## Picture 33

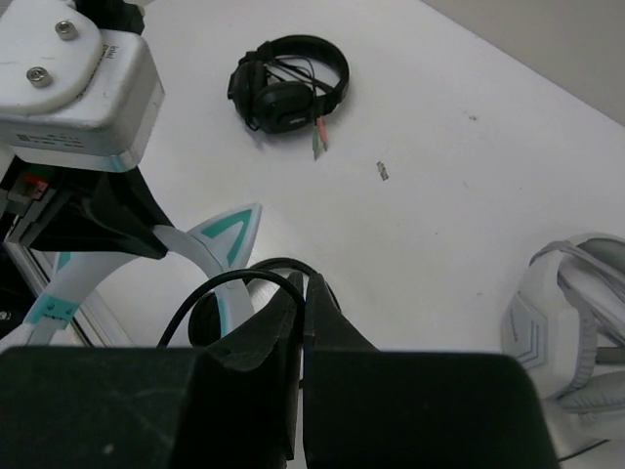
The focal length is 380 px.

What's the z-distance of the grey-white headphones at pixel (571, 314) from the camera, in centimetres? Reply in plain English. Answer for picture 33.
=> Looks like 35.6 cm.
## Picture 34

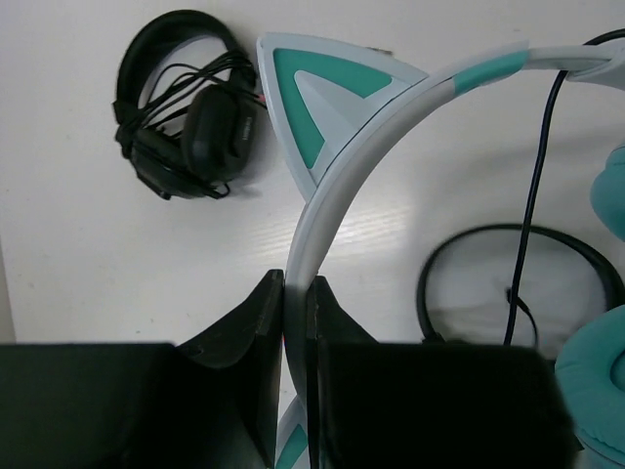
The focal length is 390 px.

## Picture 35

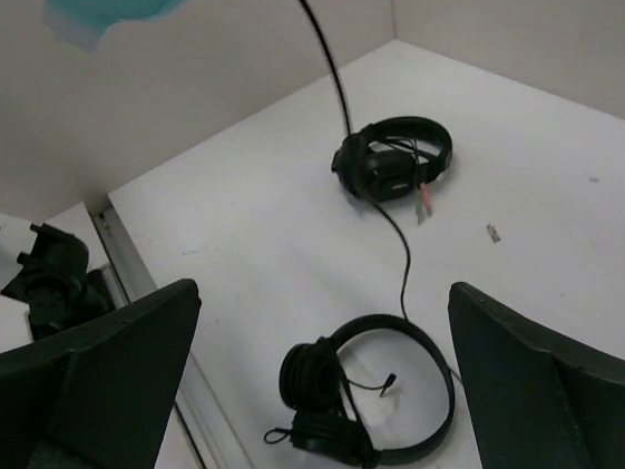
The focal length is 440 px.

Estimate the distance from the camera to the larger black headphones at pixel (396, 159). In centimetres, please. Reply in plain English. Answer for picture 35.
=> Estimated at 58.5 cm.
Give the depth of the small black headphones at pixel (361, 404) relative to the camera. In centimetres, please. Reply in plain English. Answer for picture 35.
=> About 43.9 cm.
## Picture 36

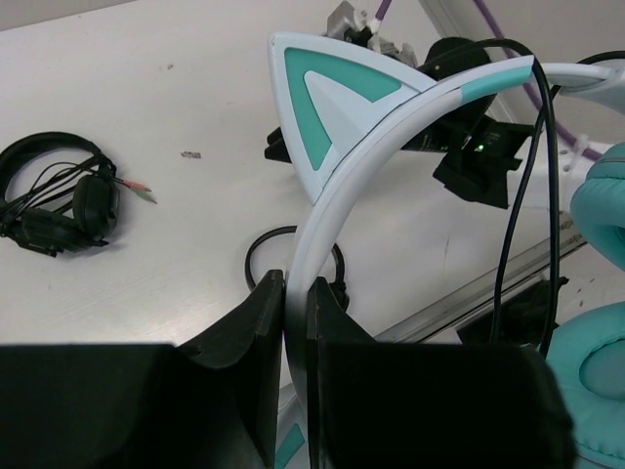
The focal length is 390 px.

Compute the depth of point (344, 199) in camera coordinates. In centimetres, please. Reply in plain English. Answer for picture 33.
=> About 51.8 cm from the camera.
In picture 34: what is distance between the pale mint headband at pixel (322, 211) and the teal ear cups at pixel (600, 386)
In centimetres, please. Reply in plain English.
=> Looks like 13.6 cm.
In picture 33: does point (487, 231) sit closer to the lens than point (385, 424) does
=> No
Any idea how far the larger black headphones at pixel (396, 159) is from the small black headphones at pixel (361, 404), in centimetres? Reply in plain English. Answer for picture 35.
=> 31.6 cm or so.
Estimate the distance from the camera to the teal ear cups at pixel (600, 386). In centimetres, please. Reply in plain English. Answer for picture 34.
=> That's 15.2 cm.
